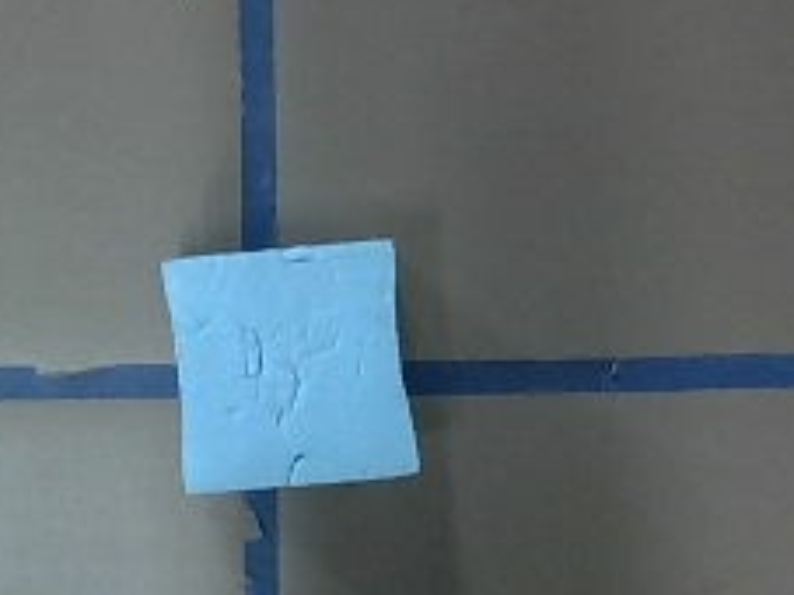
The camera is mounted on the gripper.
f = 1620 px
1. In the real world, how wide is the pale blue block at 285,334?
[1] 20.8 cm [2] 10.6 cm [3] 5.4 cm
[3]
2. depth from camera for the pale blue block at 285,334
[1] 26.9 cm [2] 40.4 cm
[2]
